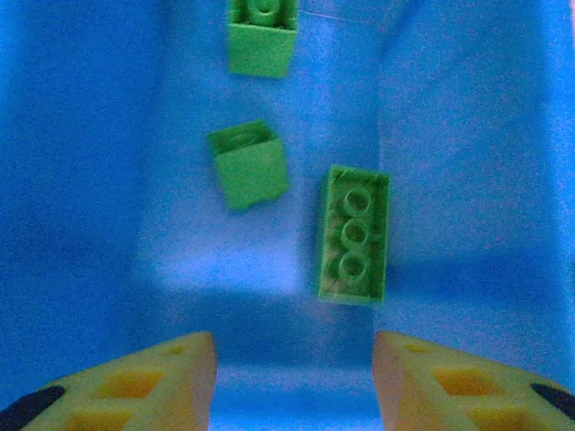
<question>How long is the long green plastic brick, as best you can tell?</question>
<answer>Around 0.064 metres long.</answer>
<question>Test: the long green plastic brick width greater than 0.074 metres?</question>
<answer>No</answer>
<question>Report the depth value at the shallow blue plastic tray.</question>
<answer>0.122 metres or so.</answer>
